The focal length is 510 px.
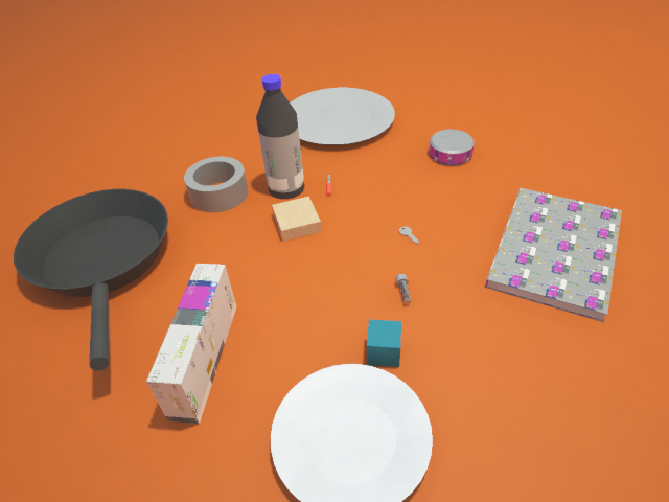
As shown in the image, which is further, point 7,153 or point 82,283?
point 7,153

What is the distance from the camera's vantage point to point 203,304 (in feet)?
2.131

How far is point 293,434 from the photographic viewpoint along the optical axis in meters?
0.604

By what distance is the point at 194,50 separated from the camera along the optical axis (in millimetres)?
1463

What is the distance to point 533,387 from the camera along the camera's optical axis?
645 millimetres

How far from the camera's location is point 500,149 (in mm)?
1031

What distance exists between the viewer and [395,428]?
2.000 feet

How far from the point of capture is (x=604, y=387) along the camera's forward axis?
0.640 metres

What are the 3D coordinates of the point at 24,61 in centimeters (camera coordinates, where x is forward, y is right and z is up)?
(146.7, -88.4, 54.1)

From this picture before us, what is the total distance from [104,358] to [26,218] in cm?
47.0

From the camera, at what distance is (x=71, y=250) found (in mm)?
867

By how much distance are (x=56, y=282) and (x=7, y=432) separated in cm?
25.1

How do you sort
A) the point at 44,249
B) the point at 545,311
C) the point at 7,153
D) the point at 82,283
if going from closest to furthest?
the point at 545,311 → the point at 82,283 → the point at 44,249 → the point at 7,153

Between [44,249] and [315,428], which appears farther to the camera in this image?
[44,249]

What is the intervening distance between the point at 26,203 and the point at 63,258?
0.209 metres

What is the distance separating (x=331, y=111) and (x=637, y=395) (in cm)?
82.0

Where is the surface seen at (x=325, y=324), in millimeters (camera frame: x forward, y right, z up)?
(732, -13, -105)
